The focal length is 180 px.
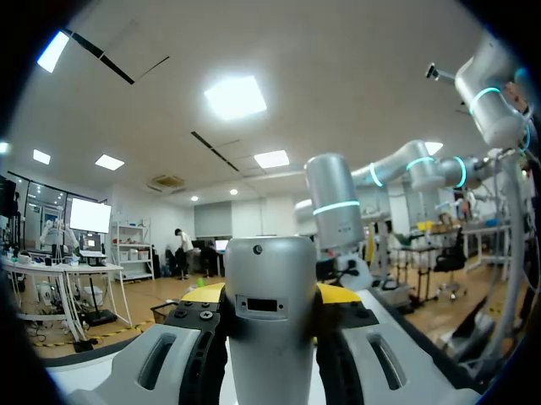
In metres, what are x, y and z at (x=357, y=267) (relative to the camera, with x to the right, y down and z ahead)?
(0.154, 0.108, 0.295)

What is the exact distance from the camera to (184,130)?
7.384 ft

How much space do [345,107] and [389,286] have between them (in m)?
2.38

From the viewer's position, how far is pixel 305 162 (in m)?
3.80

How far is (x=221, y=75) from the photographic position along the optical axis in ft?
4.76

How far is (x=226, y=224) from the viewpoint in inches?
210.46

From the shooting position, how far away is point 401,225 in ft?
13.84

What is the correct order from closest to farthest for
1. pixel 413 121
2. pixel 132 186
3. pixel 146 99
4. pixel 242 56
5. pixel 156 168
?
pixel 242 56, pixel 146 99, pixel 413 121, pixel 156 168, pixel 132 186

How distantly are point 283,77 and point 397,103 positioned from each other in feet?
5.52

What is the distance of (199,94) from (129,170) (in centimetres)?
269.1

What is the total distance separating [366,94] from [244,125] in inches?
69.88

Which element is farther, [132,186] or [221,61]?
[132,186]

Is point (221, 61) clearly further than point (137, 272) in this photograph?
No

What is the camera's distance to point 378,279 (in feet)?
6.46

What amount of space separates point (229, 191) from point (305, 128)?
3091 millimetres

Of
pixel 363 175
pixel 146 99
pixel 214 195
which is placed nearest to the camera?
pixel 363 175

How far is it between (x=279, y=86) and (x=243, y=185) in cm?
317.2

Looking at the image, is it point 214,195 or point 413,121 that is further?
point 214,195

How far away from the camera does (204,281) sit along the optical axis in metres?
4.07

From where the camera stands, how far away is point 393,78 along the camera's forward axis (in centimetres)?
137.1

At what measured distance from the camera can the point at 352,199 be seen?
0.33 meters

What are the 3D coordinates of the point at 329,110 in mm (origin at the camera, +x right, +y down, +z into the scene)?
(760, -1380, 2148)

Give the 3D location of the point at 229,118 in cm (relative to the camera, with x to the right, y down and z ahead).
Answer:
(-62.6, -125.1, 220.3)
